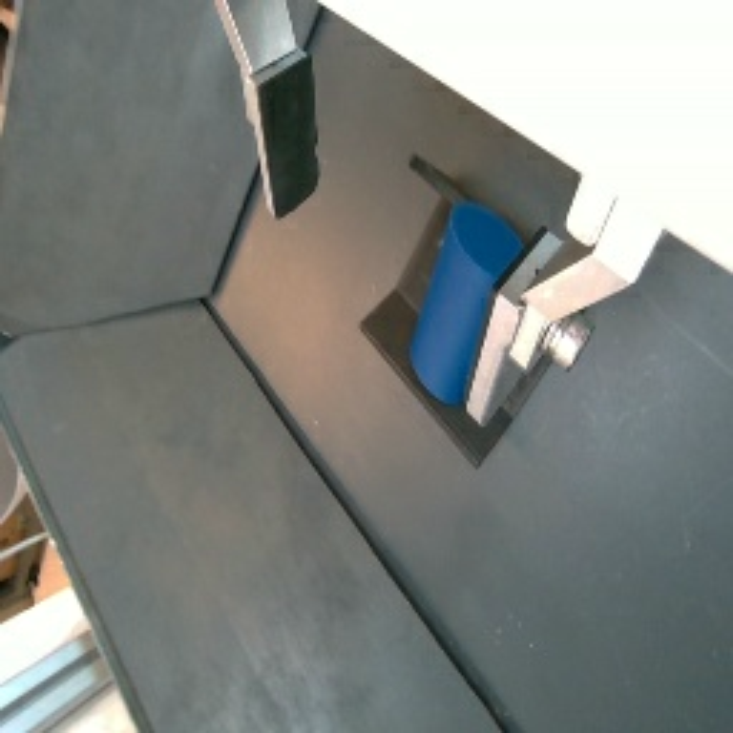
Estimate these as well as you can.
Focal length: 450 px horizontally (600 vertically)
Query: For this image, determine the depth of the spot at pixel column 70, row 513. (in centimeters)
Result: Depth: 40.3 cm.
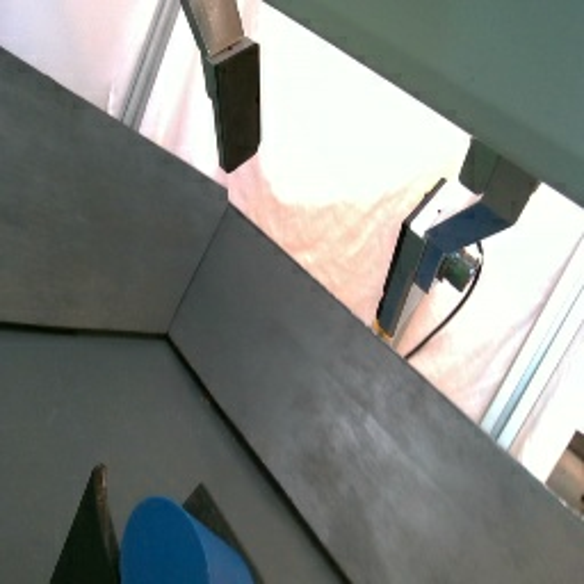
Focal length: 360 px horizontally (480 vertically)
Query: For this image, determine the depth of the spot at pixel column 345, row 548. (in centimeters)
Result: Depth: 34.4 cm.
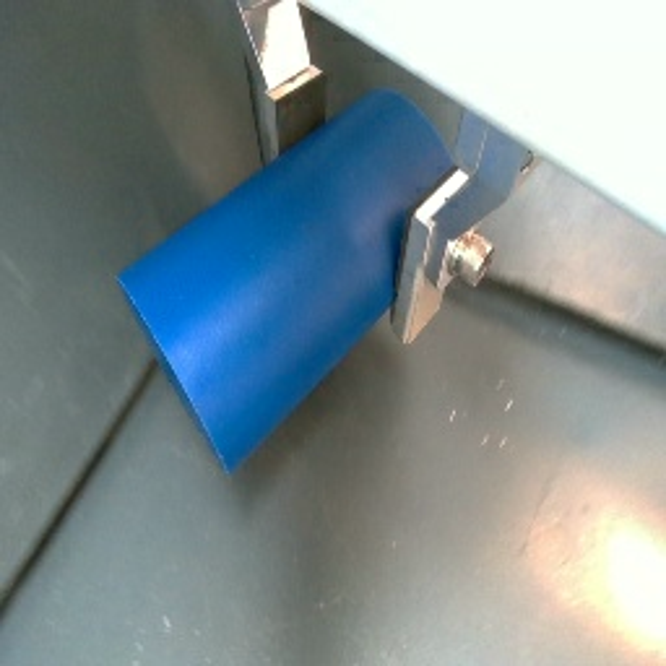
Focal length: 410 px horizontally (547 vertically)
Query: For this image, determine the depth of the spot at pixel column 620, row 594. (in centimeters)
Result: Depth: 13.2 cm.
